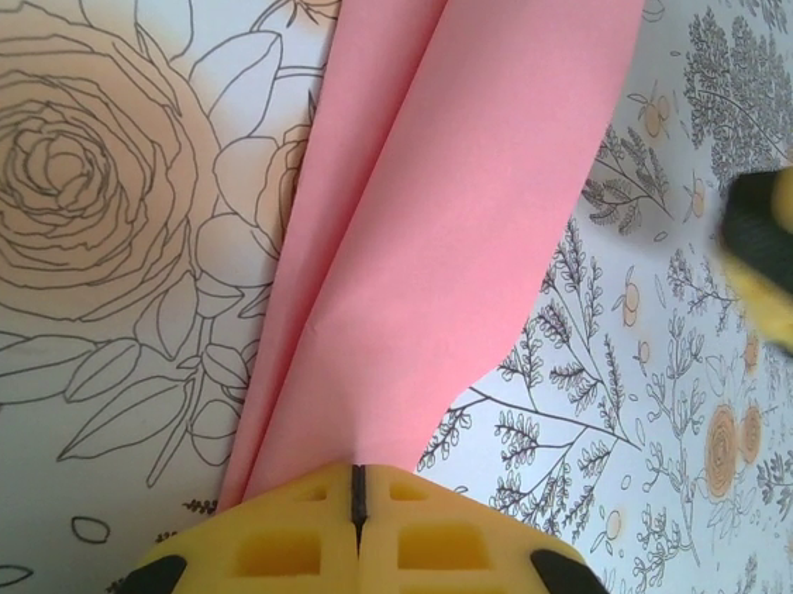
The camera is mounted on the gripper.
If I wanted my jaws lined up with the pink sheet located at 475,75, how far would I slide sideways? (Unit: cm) Right 2.0 cm
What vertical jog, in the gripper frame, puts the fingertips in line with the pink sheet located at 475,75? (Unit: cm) Up 6.4 cm
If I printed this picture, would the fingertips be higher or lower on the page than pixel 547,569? Higher
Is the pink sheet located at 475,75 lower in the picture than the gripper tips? No
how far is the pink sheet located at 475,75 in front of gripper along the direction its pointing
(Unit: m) 0.033 m
